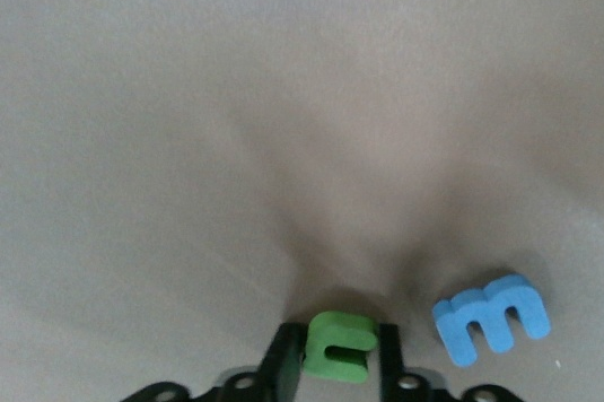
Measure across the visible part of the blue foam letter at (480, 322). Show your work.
Real span ≈ 3.6 cm
Edge pixels: (440, 337), (542, 300)
Span in pixels = √((542 − 440)² + (337 − 300)²) = 109 px
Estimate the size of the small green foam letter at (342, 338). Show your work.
Real span ≈ 2.4 cm
Edge pixels: (335, 380), (347, 313)
Span in pixels = √((347 − 335)² + (380 − 313)²) = 68 px
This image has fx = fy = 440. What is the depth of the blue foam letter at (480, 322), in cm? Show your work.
Depth = focal length × real span / span in pixels = 440 × 3.6 / 109 = 14.5 cm
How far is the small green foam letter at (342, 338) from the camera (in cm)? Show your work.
Depth = focal length × real span / span in pixels = 440 × 2.4 / 68 = 15.5 cm
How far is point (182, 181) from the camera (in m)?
0.137
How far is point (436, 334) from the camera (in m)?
0.156
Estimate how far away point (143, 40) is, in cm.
12.3
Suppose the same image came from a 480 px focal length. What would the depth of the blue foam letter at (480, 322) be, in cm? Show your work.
Depth = focal length × real span / span in pixels = 480 × 3.6 / 109 = 15.9 cm
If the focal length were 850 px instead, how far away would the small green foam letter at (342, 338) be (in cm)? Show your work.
Depth = focal length × real span / span in pixels = 850 × 2.4 / 68 = 30.0 cm
